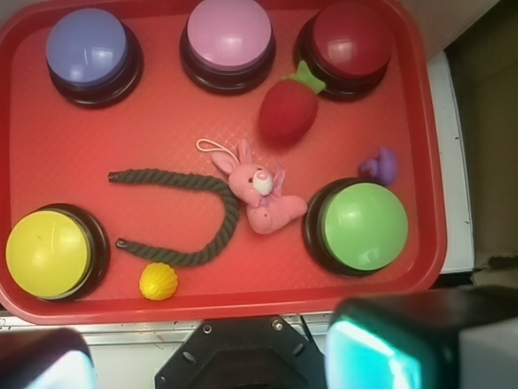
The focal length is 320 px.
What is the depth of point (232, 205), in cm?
27.5
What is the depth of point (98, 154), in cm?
28.0
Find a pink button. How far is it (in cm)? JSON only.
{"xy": [229, 34], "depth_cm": 25.1}
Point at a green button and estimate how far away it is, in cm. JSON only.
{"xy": [364, 225], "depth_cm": 24.9}
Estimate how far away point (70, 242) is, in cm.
25.1
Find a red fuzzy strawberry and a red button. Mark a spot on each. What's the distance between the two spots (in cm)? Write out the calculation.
Red fuzzy strawberry: at (289, 110), depth ≈ 24.4 cm
Red button: at (351, 38), depth ≈ 25.3 cm
Offset across the image ≈ 8.8 cm
Depth offset = 25.3 − 24.4 = 0.9 cm
Straight-line distance = √(offset across the image² + depth offset²) = √(8.8² + 0.9²) = 8.8 cm
